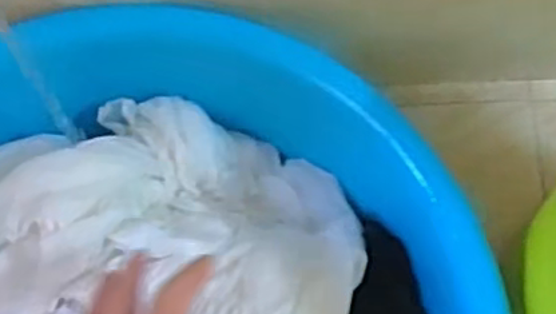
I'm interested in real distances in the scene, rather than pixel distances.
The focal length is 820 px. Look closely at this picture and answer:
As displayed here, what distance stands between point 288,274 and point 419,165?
11.5cm

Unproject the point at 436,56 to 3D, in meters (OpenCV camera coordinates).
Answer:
(0.132, -0.083, 0.693)

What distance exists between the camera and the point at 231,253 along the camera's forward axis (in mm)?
565

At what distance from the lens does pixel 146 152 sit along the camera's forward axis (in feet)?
1.967

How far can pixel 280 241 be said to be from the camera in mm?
577

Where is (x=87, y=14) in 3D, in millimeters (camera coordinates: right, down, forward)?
(-135, -101, 584)

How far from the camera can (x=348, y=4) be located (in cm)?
58.3

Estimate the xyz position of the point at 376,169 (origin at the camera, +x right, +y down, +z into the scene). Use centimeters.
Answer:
(7.0, 0.9, 59.0)

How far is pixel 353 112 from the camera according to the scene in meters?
0.576

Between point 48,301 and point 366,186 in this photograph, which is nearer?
point 48,301

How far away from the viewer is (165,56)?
0.625 m

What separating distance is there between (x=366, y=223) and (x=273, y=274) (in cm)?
11.1

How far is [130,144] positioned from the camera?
23.41 inches

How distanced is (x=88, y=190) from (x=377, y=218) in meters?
0.217

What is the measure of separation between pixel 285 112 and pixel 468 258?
18.1cm

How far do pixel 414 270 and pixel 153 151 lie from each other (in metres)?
0.208

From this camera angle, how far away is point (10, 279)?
555mm

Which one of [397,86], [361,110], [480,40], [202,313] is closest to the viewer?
[202,313]

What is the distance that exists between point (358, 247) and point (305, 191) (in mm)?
99

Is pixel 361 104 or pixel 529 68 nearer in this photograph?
pixel 361 104

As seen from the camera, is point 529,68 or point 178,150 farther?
point 529,68

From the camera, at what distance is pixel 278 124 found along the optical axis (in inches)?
25.29

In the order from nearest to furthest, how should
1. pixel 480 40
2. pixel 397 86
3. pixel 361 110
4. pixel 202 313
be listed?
pixel 202 313 → pixel 361 110 → pixel 480 40 → pixel 397 86
